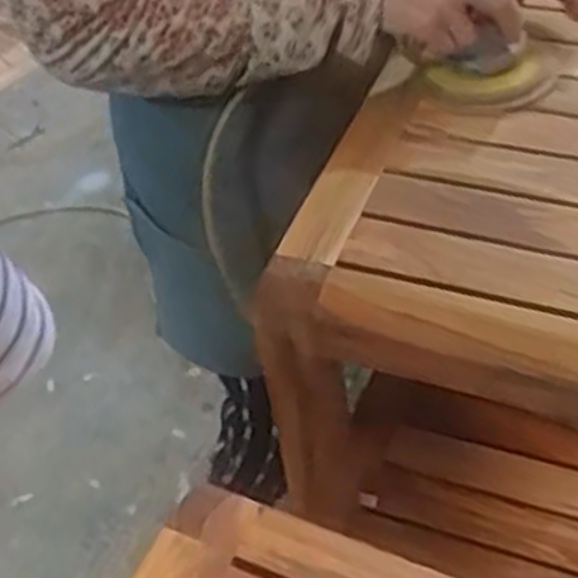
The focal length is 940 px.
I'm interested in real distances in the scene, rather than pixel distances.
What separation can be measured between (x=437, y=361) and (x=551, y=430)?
0.35m

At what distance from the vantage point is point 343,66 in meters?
0.73

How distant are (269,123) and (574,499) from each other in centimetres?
44.3

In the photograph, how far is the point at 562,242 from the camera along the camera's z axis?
0.64m

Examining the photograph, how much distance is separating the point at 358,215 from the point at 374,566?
10.39 inches

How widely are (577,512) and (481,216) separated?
34.4 centimetres

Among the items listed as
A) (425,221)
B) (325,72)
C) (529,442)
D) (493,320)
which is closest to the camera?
(493,320)

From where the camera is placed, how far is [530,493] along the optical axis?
884 mm

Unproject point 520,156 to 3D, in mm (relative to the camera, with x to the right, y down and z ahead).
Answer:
(176, -100, 701)

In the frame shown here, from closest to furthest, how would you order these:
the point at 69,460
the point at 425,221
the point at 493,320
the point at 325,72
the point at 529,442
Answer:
the point at 493,320
the point at 425,221
the point at 325,72
the point at 529,442
the point at 69,460

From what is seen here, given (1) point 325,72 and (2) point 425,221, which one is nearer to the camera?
(2) point 425,221

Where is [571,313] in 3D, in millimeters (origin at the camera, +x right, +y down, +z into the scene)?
(180, 15, 593)

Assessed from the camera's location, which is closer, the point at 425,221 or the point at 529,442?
the point at 425,221

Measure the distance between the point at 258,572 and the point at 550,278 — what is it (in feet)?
0.89

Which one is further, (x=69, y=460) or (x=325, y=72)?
(x=69, y=460)

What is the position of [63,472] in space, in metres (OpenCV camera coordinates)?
(-0.374, 0.303, 1.604)

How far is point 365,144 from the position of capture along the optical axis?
72.6cm

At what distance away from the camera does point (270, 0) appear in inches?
27.06

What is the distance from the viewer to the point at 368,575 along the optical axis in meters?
0.49

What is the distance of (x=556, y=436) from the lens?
0.91 meters

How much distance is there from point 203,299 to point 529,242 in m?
0.35

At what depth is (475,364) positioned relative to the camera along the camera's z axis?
1.957 feet

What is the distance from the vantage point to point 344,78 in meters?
0.73
